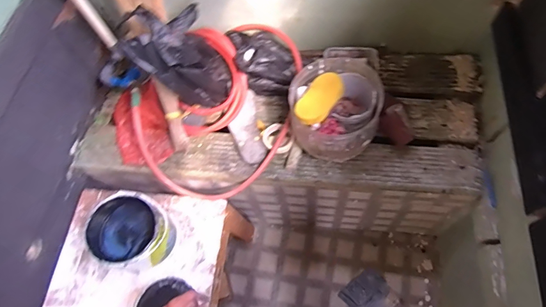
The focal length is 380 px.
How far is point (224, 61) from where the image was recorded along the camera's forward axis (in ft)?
3.92

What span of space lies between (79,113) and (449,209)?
1.20m

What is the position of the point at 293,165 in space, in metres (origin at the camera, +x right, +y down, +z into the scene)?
(0.065, 0.036, 1.102)

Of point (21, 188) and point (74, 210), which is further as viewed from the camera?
point (74, 210)

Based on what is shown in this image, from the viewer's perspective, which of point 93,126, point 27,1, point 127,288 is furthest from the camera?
point 93,126

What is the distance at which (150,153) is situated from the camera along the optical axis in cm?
116.3

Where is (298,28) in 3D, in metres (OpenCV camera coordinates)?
(0.082, -0.391, 1.162)

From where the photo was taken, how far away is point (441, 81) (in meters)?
1.17

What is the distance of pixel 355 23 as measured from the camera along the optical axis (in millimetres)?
1149

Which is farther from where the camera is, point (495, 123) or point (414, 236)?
point (414, 236)

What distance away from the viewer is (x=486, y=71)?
1.12 m

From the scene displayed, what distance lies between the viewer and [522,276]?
2.946 ft

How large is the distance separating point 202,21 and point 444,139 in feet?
2.74

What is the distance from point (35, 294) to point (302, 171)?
794mm

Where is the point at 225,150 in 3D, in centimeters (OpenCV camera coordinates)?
(-14.0, -1.0, 116.8)

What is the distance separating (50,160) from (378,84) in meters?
0.92

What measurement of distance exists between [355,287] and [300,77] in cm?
61.5

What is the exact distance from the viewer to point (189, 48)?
40.34 inches

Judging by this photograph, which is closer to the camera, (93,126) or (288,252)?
(93,126)

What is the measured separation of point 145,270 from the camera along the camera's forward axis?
1.13 m

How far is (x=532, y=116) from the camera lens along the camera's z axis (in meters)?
0.85

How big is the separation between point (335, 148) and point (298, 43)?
41.8cm

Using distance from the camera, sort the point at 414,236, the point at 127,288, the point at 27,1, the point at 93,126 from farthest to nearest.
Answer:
the point at 414,236 → the point at 93,126 → the point at 127,288 → the point at 27,1
